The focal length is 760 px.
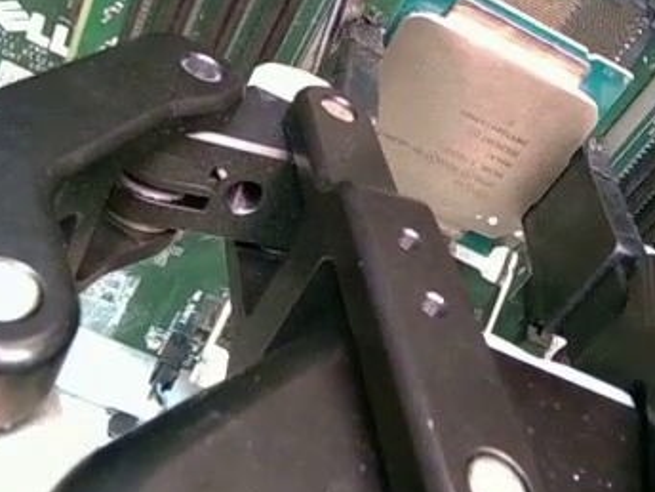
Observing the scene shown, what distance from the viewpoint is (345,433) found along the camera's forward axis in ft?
0.225

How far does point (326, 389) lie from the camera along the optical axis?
72 mm

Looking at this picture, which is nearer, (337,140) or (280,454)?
(280,454)

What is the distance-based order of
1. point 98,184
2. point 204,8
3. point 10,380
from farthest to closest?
point 204,8, point 98,184, point 10,380

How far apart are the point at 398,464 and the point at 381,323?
0.046ft

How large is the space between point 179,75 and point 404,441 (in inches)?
2.36

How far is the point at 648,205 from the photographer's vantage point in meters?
0.181

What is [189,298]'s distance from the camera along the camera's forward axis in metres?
0.230

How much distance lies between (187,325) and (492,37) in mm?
140

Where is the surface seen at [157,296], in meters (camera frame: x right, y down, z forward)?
(-0.050, 0.014, 0.231)

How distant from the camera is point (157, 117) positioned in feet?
0.304

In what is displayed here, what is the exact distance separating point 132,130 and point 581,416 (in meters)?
0.061

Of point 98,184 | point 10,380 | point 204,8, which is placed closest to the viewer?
point 10,380

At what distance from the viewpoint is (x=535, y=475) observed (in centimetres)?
6.5

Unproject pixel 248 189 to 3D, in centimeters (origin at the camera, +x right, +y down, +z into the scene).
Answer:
(-1.1, -0.8, 11.0)

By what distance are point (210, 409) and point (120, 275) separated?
0.169 metres

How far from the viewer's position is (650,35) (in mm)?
153

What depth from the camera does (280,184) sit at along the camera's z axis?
10.7cm

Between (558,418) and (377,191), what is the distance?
0.109ft

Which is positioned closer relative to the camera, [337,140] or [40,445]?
[40,445]

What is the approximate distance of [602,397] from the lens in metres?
0.089

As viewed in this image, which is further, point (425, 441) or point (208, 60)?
point (208, 60)

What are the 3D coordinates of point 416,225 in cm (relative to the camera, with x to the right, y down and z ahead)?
(1.0, -0.2, 8.8)
